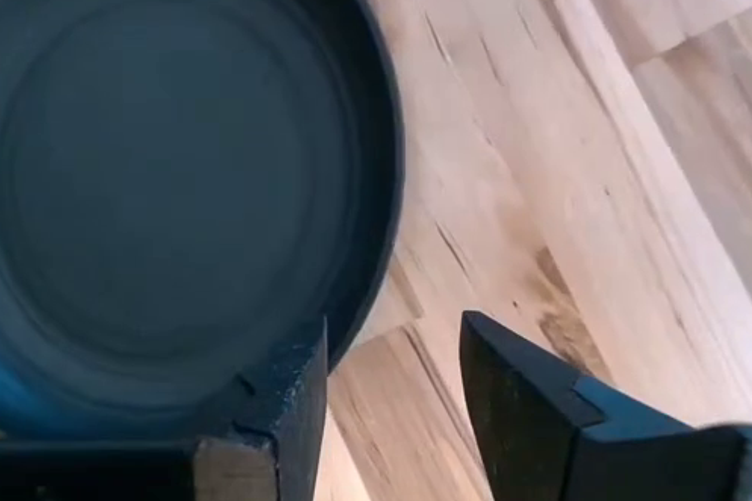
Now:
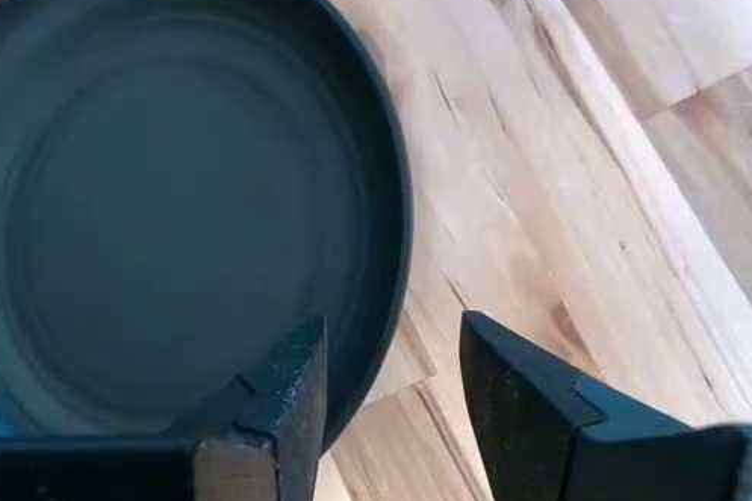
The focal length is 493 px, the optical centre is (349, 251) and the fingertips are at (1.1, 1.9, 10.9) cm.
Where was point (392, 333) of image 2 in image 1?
[381, 280]
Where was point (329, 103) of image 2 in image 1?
[321, 46]
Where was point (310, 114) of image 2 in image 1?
[302, 58]
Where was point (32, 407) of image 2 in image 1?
[28, 352]
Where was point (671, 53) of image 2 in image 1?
out of view
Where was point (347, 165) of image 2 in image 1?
[338, 110]
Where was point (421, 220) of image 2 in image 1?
[411, 164]
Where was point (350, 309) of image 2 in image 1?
[340, 253]
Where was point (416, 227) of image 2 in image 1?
[407, 174]
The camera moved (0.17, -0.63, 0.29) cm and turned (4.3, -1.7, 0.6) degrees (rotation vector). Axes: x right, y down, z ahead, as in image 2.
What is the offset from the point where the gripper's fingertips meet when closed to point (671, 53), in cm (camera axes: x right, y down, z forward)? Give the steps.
In image 1: out of view, so can't triangulate
Depth by eye ≈ 14.6 cm
Right of the camera = (x - centre x) · depth / focal length = (671 - 349) · 14.6 / 493 = 9.5 cm
Down from the camera = (y - centre y) · depth / focal length = (53 - 251) · 14.6 / 493 = -5.9 cm
Offset = (right, down, depth) - fingertips = (9.5, -5.9, 14.6) - (1.1, 1.9, 10.9) = (8.4, -7.8, 3.7) cm
Between the fingers? no
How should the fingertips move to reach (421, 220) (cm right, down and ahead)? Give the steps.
In image 1: (411, 164)
Lens distortion: small
Without the rotation = (411, 164) rotated by (-4.3, 1.7, -0.6) degrees = (424, 201)
Parallax in y = 201 - 220 = -19 px
Pixels from centre = 201 - 251 = -50 px
Depth = (focal length · move down - pixels from centre · move ahead) / parallax = (493 · (-0.63) - (-50) · 0.29) / (-19) = (-310.59 - (-14.5)) / (-19) = -296.09 / (-19) = 15.6 cm
Right of the camera = (x - centre x) · depth / focal length = (421 - 349) · 15.6 / 493 = 2.3 cm
Down from the camera = (y - centre y) · depth / focal length = (220 - 251) · 15.6 / 493 = -1.0 cm
Offset = (right, down, depth) - fingertips = (2.3, -1.0, 15.6) - (1.1, 1.9, 10.9) = (1.2, -2.9, 4.7) cm
Between the fingers? no
